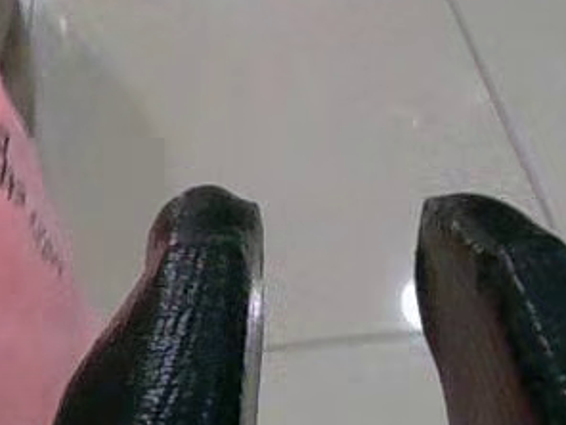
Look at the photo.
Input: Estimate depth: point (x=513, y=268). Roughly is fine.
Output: 73 mm.
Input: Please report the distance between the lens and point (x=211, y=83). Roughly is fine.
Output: 857 mm.
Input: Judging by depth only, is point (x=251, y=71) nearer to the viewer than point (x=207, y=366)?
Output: No.
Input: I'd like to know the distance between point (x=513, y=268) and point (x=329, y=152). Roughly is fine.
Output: 744 mm.
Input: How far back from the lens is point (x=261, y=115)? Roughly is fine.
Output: 836 mm.
